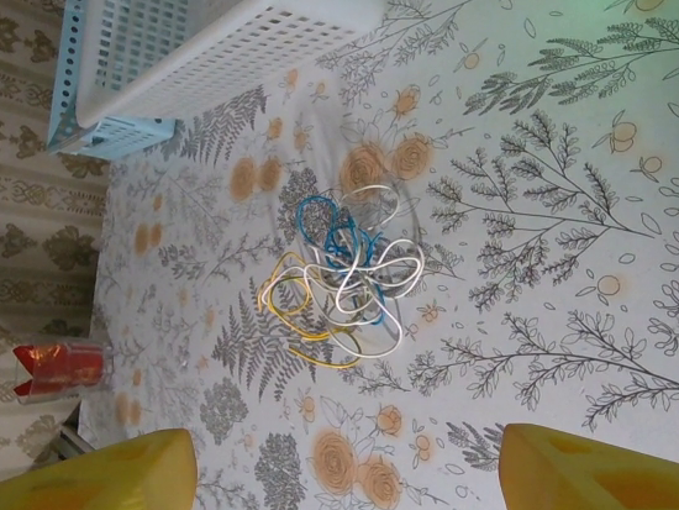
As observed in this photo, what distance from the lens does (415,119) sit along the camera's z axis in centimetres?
30.2

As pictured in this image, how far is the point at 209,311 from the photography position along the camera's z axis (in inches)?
17.70

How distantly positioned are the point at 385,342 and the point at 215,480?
0.225m

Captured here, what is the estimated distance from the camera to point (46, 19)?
2.312ft

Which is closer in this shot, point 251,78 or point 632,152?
point 632,152

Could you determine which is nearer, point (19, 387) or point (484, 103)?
point (484, 103)

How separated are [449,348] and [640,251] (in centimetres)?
10.5

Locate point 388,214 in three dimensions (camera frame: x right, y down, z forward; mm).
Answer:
(31, -26, 308)

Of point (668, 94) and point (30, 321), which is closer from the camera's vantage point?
point (668, 94)

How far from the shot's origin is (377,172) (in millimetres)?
320

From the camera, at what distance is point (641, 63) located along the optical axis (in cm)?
21.4

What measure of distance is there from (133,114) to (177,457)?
0.437m

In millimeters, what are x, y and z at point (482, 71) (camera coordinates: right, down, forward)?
(80, -104, 272)

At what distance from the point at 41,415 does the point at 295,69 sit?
2.060 ft

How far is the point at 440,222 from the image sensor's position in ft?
0.915

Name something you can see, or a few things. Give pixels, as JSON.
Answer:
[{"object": "cables", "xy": [341, 278]}]

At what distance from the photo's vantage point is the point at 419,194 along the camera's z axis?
293mm

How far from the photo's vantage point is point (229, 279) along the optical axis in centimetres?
43.2
